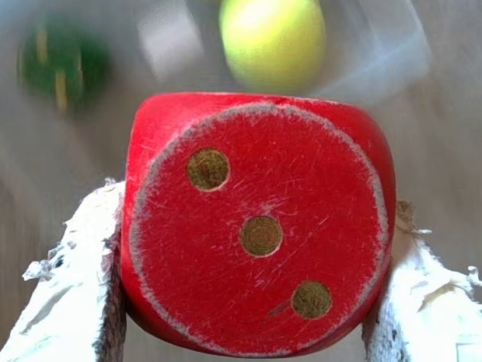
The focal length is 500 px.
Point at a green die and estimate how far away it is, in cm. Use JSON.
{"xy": [61, 56], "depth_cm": 37.8}
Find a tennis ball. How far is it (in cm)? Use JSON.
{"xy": [273, 26], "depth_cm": 31.7}
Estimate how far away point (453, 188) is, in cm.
37.5
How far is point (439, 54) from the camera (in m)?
0.352
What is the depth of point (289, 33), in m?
0.317
